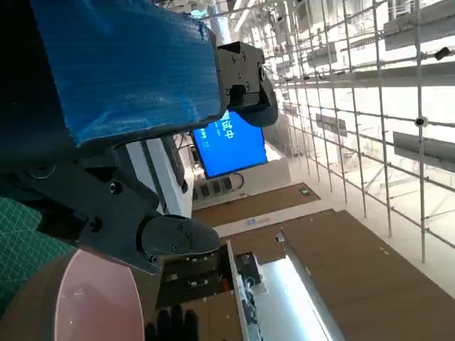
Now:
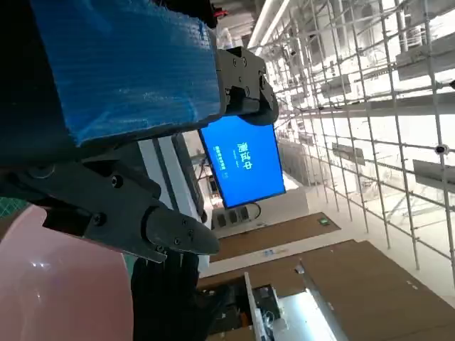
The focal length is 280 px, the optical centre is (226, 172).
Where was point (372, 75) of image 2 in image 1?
[358, 44]
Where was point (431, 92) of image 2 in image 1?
[416, 63]
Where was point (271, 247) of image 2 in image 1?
[253, 216]
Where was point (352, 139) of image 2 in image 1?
[336, 110]
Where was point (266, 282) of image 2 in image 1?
[247, 250]
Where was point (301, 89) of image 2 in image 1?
[286, 58]
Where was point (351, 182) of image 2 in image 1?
[333, 154]
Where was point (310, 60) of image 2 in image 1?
[297, 27]
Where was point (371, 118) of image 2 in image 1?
[355, 89]
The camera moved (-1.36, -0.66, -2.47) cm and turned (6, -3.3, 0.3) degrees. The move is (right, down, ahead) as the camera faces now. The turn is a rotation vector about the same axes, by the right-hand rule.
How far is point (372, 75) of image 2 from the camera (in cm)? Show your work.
Same point in image 1: (358, 44)
Lens distortion: small
Corrected for the turn = (358, 44) rotated by (-6, 3.3, -0.3) degrees = (372, 74)
Shift in y = 74 − 75 = -1 px, too small to triangulate
Depth by eye ≈ 328.7 cm
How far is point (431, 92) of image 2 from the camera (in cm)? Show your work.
Same point in image 1: (416, 63)
Lens distortion: small
Corrected for the turn = (416, 63) rotated by (-6, 3.3, -0.3) degrees = (433, 91)
Shift in x = 433 − 431 = 2 px, too small to triangulate
Depth by eye ≈ 257.4 cm
